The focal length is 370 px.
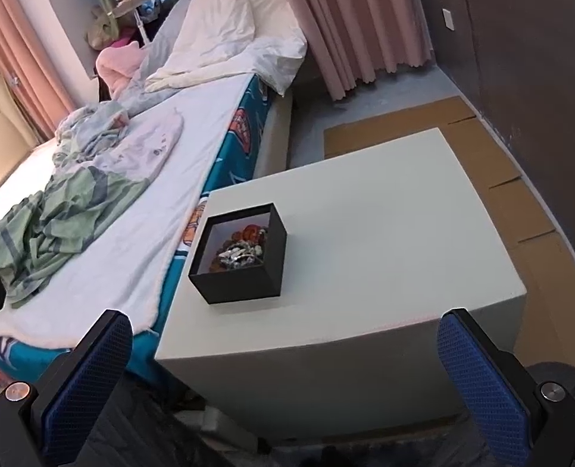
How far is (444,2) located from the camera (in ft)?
4.015

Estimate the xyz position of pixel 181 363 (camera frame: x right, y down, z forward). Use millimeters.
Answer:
(-132, 166, 431)

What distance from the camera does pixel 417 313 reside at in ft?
1.168

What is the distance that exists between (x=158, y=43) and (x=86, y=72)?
24.74 inches

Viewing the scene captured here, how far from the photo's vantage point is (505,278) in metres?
0.336

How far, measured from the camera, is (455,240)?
15.86 inches

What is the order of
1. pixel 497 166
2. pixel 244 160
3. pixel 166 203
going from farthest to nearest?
pixel 497 166, pixel 244 160, pixel 166 203

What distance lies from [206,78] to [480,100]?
1.142 meters

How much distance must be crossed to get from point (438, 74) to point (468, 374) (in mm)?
2026

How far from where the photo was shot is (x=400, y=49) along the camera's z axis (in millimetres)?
1714

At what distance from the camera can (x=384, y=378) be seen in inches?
16.85

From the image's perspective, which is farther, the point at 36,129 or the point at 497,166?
the point at 36,129

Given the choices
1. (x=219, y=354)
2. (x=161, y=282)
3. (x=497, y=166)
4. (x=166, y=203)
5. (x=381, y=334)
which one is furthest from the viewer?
(x=497, y=166)

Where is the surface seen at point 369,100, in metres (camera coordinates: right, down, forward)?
(0.427, -0.680, 1.766)

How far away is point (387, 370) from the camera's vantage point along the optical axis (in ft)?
1.357

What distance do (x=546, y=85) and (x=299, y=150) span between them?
1117 mm

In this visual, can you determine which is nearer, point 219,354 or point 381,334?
point 381,334

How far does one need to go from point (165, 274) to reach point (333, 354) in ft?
1.015

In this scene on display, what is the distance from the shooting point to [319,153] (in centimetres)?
155.7

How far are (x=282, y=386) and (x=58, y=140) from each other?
150.3 centimetres

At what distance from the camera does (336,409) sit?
509mm

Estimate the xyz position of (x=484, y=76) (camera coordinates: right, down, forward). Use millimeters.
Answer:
(742, -573, 1134)
